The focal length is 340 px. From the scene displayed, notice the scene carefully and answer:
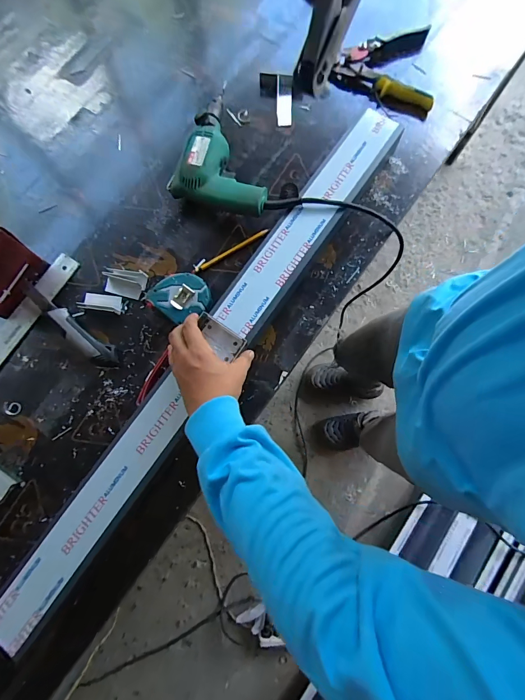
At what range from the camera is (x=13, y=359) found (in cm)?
53.7

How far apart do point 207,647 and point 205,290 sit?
1.174 metres

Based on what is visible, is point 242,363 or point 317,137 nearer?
point 242,363

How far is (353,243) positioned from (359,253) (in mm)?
22

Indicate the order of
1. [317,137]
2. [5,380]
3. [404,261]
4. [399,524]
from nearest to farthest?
[5,380] < [317,137] < [399,524] < [404,261]

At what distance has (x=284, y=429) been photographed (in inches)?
48.96

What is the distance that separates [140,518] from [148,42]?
84.1 cm

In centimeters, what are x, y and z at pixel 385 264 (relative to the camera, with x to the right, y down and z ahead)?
(47.9, -33.5, 134.7)

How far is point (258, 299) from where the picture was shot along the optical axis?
0.504 m

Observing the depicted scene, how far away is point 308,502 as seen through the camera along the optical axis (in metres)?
0.316

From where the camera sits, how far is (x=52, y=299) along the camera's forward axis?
558mm

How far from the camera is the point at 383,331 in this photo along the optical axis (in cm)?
63.1

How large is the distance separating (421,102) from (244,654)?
1484mm

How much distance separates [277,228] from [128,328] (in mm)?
281

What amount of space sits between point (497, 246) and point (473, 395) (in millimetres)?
1391

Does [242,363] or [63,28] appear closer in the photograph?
[242,363]

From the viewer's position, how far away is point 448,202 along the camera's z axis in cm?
142.5

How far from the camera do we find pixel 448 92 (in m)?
0.614

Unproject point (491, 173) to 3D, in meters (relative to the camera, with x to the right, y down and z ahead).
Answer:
(0.949, -0.732, 1.430)

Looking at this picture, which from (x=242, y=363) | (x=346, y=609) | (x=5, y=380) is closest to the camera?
(x=346, y=609)

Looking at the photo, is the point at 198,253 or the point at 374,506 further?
the point at 374,506

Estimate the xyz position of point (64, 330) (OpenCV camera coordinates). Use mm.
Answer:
(-304, -30, 529)

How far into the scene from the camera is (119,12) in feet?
2.224
